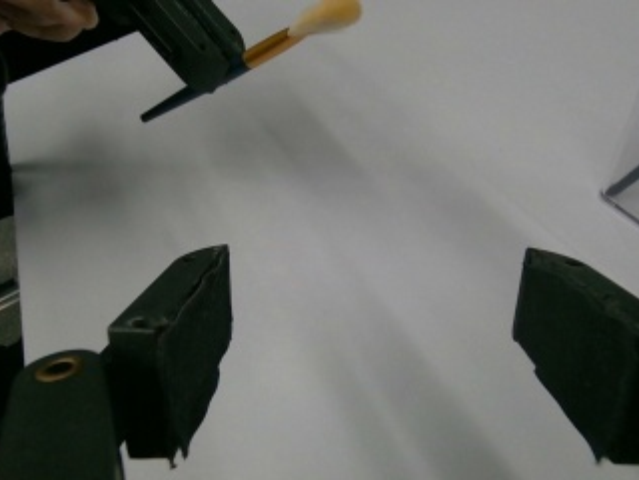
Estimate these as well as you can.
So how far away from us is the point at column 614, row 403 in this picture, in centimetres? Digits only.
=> 6.8
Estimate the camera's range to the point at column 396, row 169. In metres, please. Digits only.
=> 0.269
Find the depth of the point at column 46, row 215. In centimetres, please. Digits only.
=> 32.1
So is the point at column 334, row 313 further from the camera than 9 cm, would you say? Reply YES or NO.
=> YES
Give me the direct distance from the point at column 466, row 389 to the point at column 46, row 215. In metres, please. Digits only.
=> 0.308
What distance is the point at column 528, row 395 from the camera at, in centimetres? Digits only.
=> 17.3
